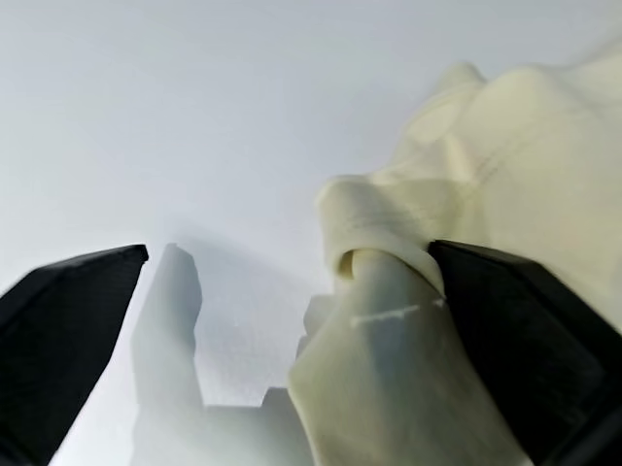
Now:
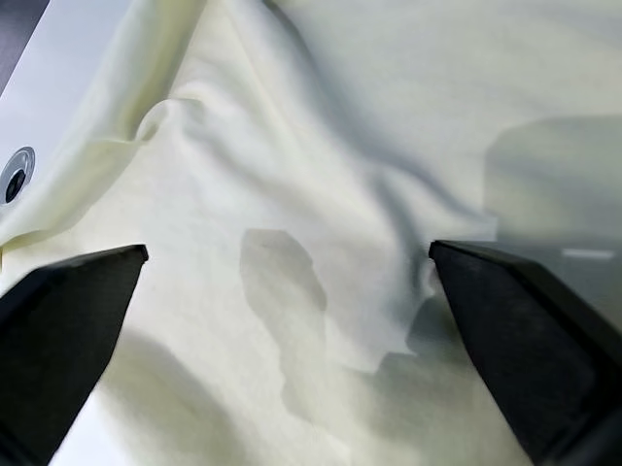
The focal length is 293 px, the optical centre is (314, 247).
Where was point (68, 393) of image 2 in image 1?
on the gripper
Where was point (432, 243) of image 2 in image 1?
on the gripper
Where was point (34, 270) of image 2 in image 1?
on the gripper
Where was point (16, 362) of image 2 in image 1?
on the gripper
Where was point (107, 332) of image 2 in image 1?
on the gripper
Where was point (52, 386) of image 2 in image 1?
on the gripper
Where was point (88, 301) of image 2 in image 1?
on the gripper
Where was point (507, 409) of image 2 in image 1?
on the gripper
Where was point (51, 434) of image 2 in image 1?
on the gripper
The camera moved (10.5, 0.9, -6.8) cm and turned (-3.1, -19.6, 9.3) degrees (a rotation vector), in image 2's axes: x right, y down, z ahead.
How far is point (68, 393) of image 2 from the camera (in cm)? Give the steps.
Same point in image 1: it moves with the camera, so can't triangulate
Depth: about 6.7 cm
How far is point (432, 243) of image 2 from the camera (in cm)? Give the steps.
Same point in image 1: it moves with the camera, so can't triangulate
Depth: about 9.7 cm
